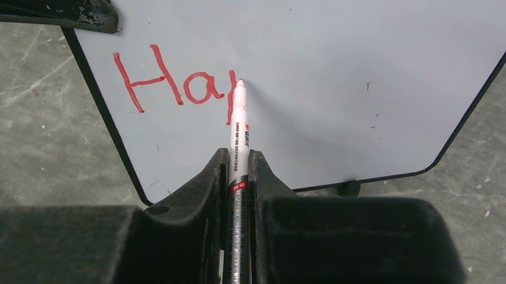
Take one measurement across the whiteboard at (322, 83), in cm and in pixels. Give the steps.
Physical span: about 29.9 cm
Opposite edges: (101, 94), (493, 76)
Span in pixels = sqrt((493 - 101)^2 + (94 - 76)^2) = 392 px
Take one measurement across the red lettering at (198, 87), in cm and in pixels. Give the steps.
Physical span: about 2.1 cm
Opposite edges: (185, 91), (213, 84)
Span in pixels = sqrt((213 - 185)^2 + (91 - 84)^2) = 29 px
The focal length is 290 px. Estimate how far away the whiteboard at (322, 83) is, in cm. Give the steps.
Distance from the camera = focal length * physical span / span in pixels = 290 * 29.9 / 392 = 22.1 cm
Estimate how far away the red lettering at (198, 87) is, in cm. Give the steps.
Distance from the camera = focal length * physical span / span in pixels = 290 * 2.1 / 29 = 21.0 cm
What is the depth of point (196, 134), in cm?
22.9
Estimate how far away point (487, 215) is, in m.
0.34
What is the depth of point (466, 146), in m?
0.35
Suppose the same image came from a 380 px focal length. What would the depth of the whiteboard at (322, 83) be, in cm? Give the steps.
Distance from the camera = focal length * physical span / span in pixels = 380 * 29.9 / 392 = 29.0 cm
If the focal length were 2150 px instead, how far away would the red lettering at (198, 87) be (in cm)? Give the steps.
Distance from the camera = focal length * physical span / span in pixels = 2150 * 2.1 / 29 = 155.7 cm
